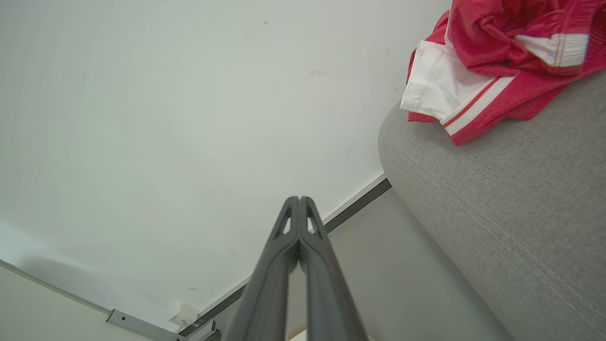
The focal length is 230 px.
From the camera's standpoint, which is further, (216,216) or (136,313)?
(136,313)

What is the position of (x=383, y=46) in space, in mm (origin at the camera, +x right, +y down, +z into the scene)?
(206, -355, 562)

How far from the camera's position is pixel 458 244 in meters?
0.246

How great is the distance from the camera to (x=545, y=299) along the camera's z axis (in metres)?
0.154

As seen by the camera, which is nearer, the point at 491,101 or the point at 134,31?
the point at 491,101

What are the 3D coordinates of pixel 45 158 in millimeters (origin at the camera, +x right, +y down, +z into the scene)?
(-730, -87, 629)

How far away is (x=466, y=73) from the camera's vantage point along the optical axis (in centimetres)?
20.9

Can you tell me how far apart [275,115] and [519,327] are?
1.980ft

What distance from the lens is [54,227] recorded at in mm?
750

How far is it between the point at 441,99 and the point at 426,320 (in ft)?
1.500

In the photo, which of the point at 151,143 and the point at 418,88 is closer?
the point at 418,88

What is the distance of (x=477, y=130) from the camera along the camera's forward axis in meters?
0.211

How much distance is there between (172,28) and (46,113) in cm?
41.1

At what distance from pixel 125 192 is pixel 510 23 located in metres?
0.905

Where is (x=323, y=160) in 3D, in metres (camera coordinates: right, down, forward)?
(0.068, -0.088, 0.710)

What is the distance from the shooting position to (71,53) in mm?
508

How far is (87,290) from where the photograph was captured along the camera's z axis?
0.918m

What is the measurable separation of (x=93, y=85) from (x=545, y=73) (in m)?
0.819

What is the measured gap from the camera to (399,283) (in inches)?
22.15

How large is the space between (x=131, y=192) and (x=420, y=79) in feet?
2.669

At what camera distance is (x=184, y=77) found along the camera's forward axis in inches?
22.09

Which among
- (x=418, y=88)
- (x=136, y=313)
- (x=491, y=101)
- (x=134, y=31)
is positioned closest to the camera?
(x=491, y=101)

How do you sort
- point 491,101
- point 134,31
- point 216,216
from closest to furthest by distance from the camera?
point 491,101 → point 134,31 → point 216,216
